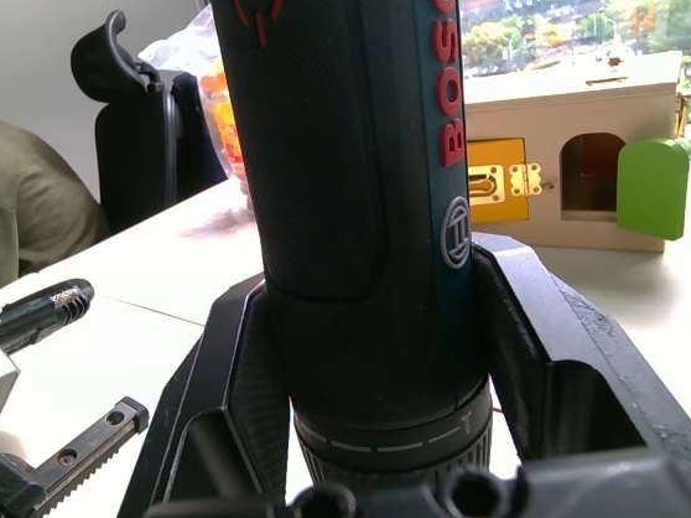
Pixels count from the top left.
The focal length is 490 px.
[request] In three-dimensional space, how far apart are the surface at column 16, row 493 and the surface at column 8, row 143? Report lengths in centimeters.
[reply] 83.7
[request] how far between the surface at column 583, row 305 and the surface at column 248, row 338
Report lengths in centimeters.
[reply] 4.8
[request] Find the depth of the surface at column 409, row 226. Report lengths in centimeters.
[reply] 6.7
[request] If I drew a straight line from the surface at column 206, row 46 to the surface at column 409, row 226, how long would it be? Report lengths in centimeters.
[reply] 56.9
[request] which is deeper the surface at column 206, row 46 or the surface at column 248, row 338
[reply] surface at column 206, row 46
[request] From where the camera is, is the surface at column 16, row 493 the more distant one compared to the surface at column 8, row 143?
[reply] No
[request] Give the depth of the surface at column 237, row 412 relative to the camera. Report lengths in centimeters.
[reply] 6.3
[request] Estimate the camera's range to the surface at column 583, row 305. Report lengths in centimeters.
[reply] 6.7
